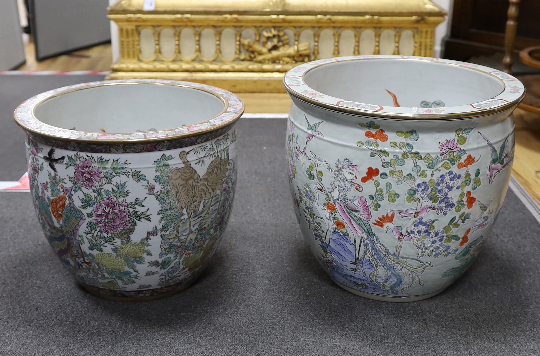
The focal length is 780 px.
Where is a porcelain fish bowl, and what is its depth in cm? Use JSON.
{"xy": [398, 168], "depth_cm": 141.6}
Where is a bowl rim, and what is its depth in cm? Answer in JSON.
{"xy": [404, 113], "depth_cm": 137.1}
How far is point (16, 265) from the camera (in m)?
1.754
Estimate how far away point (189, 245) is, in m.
1.546
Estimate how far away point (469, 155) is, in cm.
141.8
